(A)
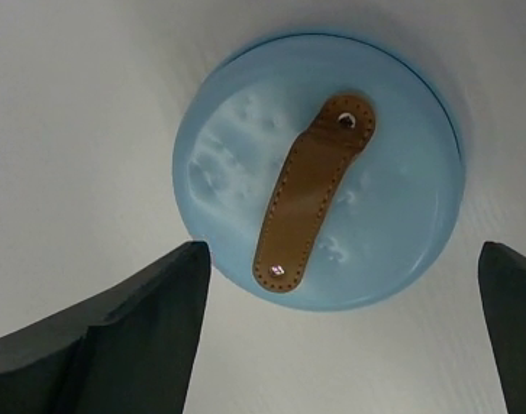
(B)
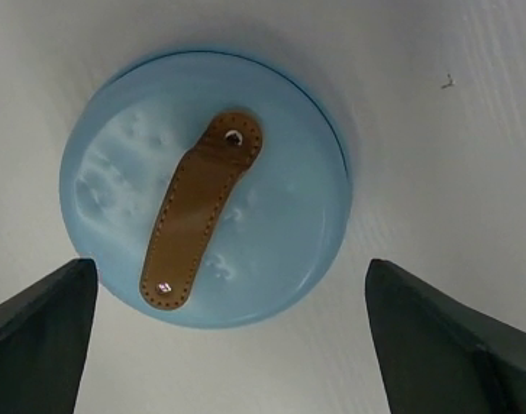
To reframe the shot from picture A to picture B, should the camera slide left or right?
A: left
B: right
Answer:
B: right
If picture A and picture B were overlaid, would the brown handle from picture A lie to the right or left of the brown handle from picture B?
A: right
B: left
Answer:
A: right
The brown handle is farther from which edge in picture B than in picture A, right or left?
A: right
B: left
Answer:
A: right
